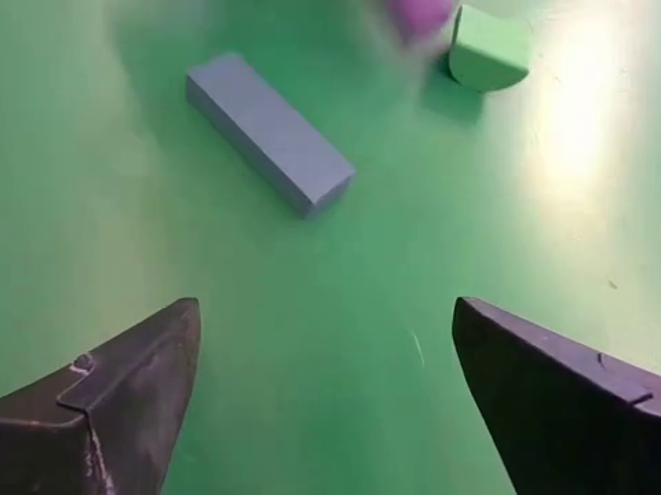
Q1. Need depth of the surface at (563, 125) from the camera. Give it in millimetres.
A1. 240 mm from the camera.

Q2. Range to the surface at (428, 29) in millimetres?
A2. About 241 mm from the camera.

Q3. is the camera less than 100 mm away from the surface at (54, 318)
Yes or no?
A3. No.

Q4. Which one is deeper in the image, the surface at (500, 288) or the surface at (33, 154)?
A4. The surface at (500, 288) is farther.

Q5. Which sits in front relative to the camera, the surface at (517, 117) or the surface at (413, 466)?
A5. The surface at (413, 466) is the nearer one.

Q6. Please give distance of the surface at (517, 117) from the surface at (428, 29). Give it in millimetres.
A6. That's roughly 66 mm.

